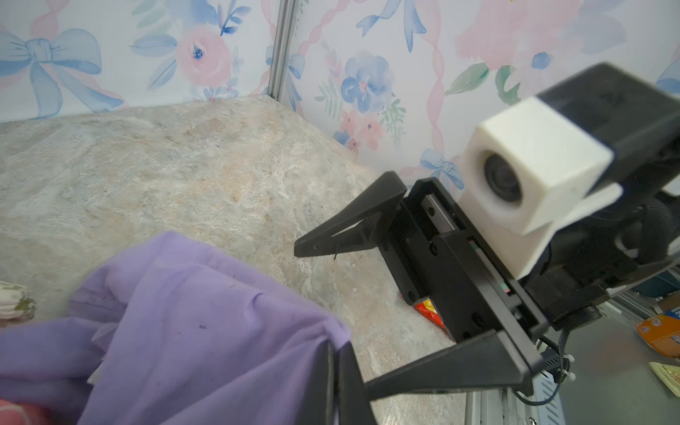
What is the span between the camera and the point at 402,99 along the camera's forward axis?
61.6cm

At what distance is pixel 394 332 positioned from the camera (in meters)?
0.325

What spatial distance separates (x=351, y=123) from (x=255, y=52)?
321mm

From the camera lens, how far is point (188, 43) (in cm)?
50.9

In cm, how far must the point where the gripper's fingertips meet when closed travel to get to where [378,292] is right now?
28.2

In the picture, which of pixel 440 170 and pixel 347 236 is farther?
pixel 440 170

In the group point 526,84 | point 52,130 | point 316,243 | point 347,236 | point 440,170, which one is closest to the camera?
point 316,243

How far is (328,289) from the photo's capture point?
333 millimetres

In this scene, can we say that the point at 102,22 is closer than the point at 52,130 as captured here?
No

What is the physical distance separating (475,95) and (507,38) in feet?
0.334

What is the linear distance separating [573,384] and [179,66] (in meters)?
0.908

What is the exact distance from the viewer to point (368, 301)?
13.52 inches

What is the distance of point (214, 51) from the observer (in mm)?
562

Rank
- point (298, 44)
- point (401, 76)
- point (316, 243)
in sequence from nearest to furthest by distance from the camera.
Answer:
point (316, 243), point (401, 76), point (298, 44)

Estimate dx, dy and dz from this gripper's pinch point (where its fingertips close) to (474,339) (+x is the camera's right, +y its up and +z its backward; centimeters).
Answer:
(6.9, -0.4, -2.1)

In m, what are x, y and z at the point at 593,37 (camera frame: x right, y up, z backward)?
(0.455, 0.297, -0.418)

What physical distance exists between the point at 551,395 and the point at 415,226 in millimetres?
382

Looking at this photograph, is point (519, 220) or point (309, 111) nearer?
point (519, 220)

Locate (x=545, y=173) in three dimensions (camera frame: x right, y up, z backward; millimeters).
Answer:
(60, 12, -67)

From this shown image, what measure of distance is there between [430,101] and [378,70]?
0.156 metres

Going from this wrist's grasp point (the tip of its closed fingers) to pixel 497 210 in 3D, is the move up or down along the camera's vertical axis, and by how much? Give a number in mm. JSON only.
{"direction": "up", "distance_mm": 54}

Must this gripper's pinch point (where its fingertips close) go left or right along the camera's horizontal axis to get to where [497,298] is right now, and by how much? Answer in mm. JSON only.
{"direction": "right", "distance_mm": 84}

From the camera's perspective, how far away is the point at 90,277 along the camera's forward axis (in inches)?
8.83

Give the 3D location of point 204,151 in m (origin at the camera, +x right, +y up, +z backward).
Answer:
(-0.241, 0.115, -0.441)

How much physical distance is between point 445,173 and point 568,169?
626mm

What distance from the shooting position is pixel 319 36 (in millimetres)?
655

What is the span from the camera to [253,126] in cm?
56.5
